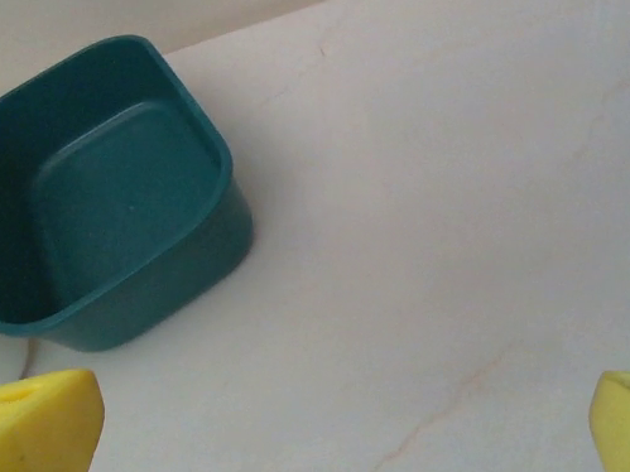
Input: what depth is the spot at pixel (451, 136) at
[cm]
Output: 33.1
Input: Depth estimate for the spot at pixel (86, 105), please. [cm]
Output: 42.7
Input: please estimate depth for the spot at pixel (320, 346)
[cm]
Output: 27.7
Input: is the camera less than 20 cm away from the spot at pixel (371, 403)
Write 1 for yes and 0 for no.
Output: 0
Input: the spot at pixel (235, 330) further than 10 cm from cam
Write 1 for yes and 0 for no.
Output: 1
